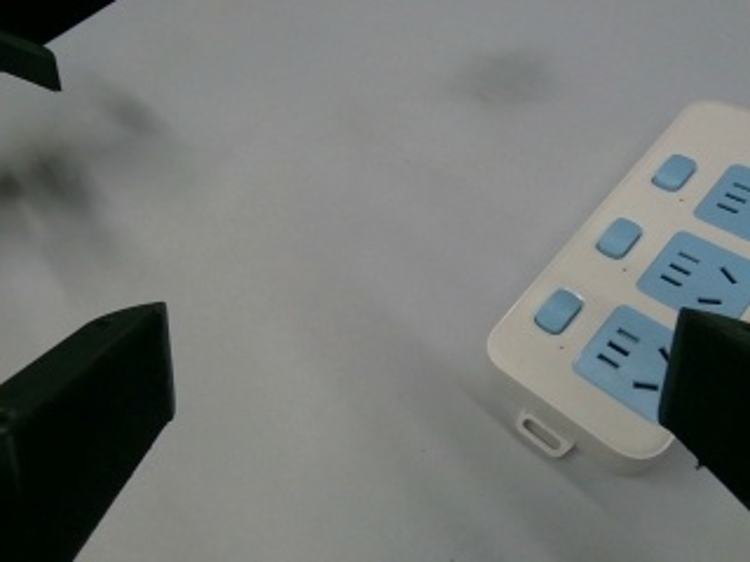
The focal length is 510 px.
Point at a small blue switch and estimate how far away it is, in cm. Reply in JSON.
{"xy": [561, 307], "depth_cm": 19.1}
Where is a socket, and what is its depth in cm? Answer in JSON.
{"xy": [704, 277], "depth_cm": 18.8}
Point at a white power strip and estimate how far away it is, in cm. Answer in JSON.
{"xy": [697, 237], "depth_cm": 19.7}
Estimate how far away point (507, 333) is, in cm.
19.3
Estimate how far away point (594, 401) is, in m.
0.171
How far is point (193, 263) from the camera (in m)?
0.297
